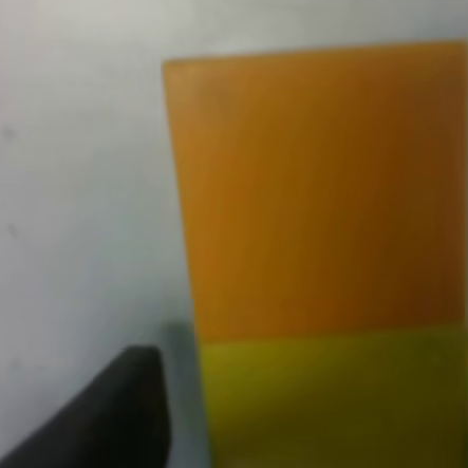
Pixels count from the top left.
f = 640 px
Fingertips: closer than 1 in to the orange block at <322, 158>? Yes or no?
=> No
